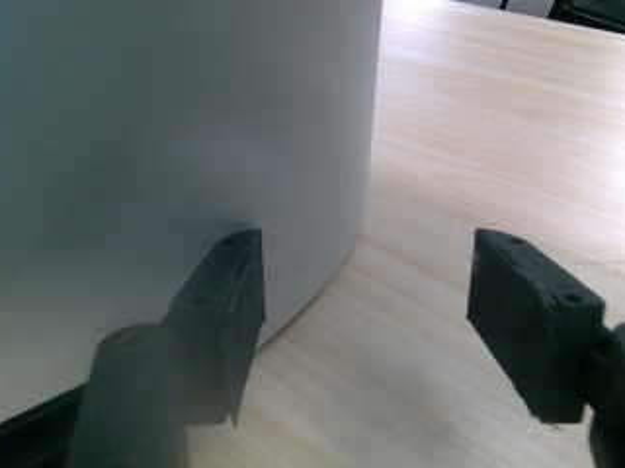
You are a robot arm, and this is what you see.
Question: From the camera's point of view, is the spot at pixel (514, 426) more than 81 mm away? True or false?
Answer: true

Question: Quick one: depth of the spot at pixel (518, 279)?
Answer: The spot at pixel (518, 279) sits about 81 mm away.

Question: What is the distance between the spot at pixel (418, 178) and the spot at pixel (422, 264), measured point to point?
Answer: My estimate is 50 mm.

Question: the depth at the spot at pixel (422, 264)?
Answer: 174 mm from the camera.

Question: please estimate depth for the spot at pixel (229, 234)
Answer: Around 103 mm.

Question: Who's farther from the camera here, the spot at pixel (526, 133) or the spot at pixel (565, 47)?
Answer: The spot at pixel (565, 47) is the more distant one.

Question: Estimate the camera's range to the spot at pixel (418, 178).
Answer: 203 mm, roughly.

